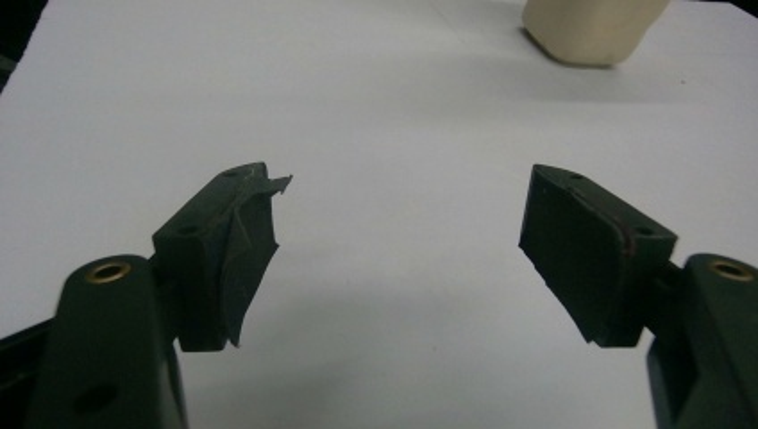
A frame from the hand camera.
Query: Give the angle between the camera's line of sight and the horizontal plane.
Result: 47 degrees
